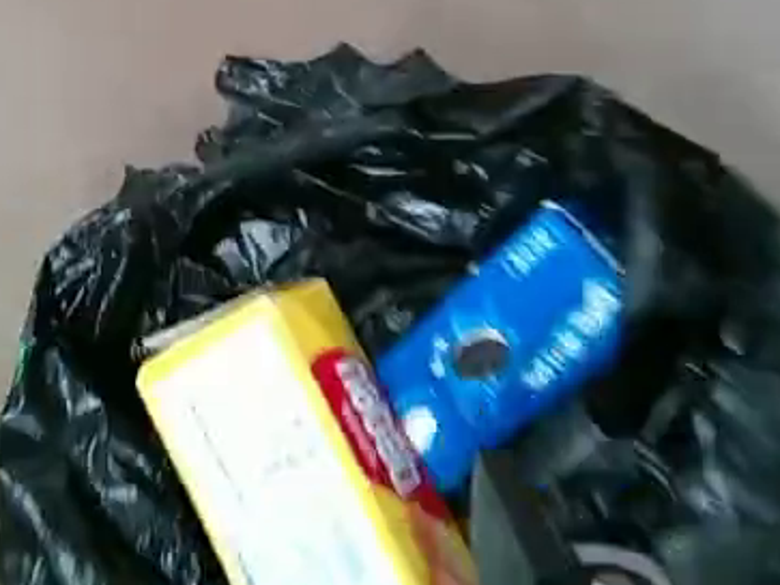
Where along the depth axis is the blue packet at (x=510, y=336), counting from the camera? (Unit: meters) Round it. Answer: Around 0.31 m
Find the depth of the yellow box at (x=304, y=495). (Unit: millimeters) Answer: Around 321 mm
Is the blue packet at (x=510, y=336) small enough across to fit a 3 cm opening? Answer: No
